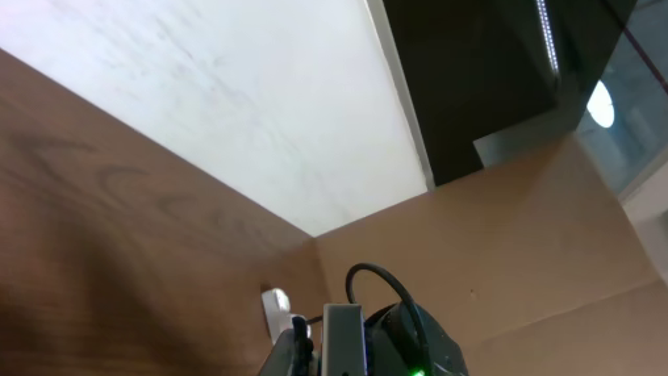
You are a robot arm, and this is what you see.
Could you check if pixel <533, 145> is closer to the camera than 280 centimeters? yes
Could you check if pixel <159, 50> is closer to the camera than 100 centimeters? yes
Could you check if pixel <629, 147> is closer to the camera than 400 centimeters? yes
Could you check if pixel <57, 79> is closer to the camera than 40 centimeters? no
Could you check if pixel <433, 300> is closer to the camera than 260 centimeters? yes
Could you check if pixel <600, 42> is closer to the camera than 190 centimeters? yes
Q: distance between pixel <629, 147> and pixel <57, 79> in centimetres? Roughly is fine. Around 344 centimeters.
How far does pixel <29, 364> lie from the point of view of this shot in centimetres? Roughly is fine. 34 centimeters or so.
